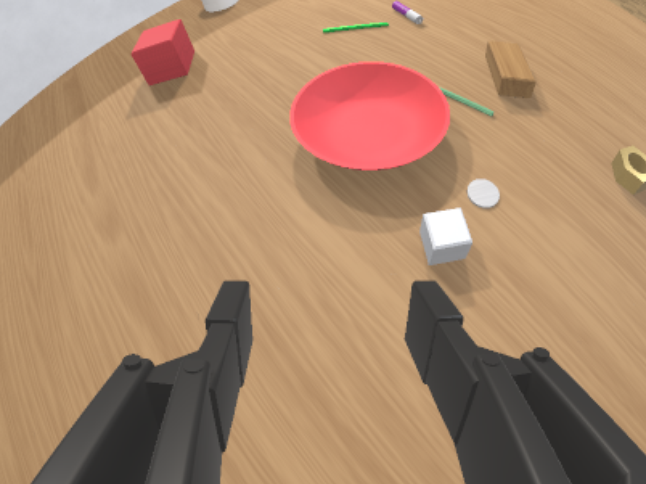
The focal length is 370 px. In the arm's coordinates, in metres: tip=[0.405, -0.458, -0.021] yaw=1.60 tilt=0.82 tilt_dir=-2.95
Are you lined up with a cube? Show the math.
Cube: at (445, 237)
Going straight down, the gripper lands at: (345, 354)
Offset right in the picture ~ 0.059 m
Offset up in the picture ~ 0.054 m
Picture right, in the arm's axes = (cos(yaw), sin(yaw)) = (cos(1.60), sin(1.60)) = (-0.029, 1.000)
Picture up, in the arm's axes = (-sin(yaw), cos(yaw)) = (-1.000, -0.029)
Move = offset right * picture right + offset up * picture up = 0.059 * (-0.029, 1.000) + 0.054 * (-1.000, -0.029) = (-0.056, 0.057) m
Goal = tip + move = (0.405, -0.458) + (-0.056, 0.057) = (0.349, -0.401) m
Length of the move = sqrt((-0.056)**2 + 0.057**2) = 0.080 m
Lined up (within 0.02 m)? 0.080 >= 0.02, so no
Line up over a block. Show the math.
Block: at (510, 69)
Going straight down, the gripper lands at: (345, 354)
Offset right in the picture ~ 0.153 m
Offset up in the picture ~ 0.205 m
Picture right, in the arm's axes = (cos(yaw), sin(yaw)) = (cos(1.60), sin(1.60)) = (-0.029, 1.000)
Picture up, in the arm's axes = (-sin(yaw), cos(yaw)) = (-1.000, -0.029)
Move = offset right * picture right + offset up * picture up = 0.153 * (-0.029, 1.000) + 0.205 * (-1.000, -0.029) = (-0.209, 0.147) m
Goal = tip + move = (0.405, -0.458) + (-0.209, 0.147) = (0.196, -0.311) m
Length of the move = sqrt((-0.209)**2 + 0.147**2) = 0.256 m
Already lined up (within 0.02 m)? 0.256 >= 0.02, so no
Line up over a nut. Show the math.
Nut: at (627, 174)
Going straight down, the gripper lands at: (345, 354)
Offset right in the picture ~ 0.220 m
Offset up in the picture ~ 0.097 m
Picture right, in the arm's axes = (cos(yaw), sin(yaw)) = (cos(1.60), sin(1.60)) = (-0.029, 1.000)
Picture up, in the arm's axes = (-sin(yaw), cos(yaw)) = (-1.000, -0.029)
Move = offset right * picture right + offset up * picture up = 0.220 * (-0.029, 1.000) + 0.097 * (-1.000, -0.029) = (-0.103, 0.217) m
Goal = tip + move = (0.405, -0.458) + (-0.103, 0.217) = (0.302, -0.241) m
Length of the move = sqrt((-0.103)**2 + 0.217**2) = 0.240 m
Already lined up (within 0.02 m)? 0.240 >= 0.02, so no
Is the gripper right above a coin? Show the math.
Coin: at (482, 193)
Going straight down, the gripper lands at: (345, 354)
Offset right in the picture ~ 0.097 m
Offset up in the picture ~ 0.095 m
Picture right, in the arm's axes = (cos(yaw), sin(yaw)) = (cos(1.60), sin(1.60)) = (-0.029, 1.000)
Picture up, in the arm's axes = (-sin(yaw), cos(yaw)) = (-1.000, -0.029)
Move = offset right * picture right + offset up * picture up = 0.097 * (-0.029, 1.000) + 0.095 * (-1.000, -0.029) = (-0.098, 0.094) m
Goal = tip + move = (0.405, -0.458) + (-0.098, 0.094) = (0.307, -0.364) m
Length of the move = sqrt((-0.098)**2 + 0.094**2) = 0.136 m
Lined up (within 0.02 m)? 0.136 >= 0.02, so no
